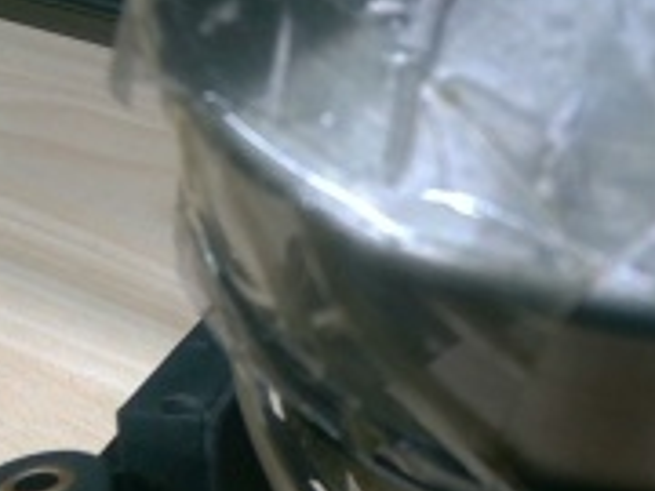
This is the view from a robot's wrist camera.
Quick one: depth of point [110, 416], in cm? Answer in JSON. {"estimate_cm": 21.4}
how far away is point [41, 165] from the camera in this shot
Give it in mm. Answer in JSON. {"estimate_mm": 281}
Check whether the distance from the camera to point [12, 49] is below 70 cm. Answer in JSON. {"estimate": true}
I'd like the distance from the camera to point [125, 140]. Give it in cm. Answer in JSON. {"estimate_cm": 28.6}
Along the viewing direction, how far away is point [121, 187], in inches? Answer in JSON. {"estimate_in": 10.7}
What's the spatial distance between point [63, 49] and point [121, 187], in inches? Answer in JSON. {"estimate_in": 3.2}
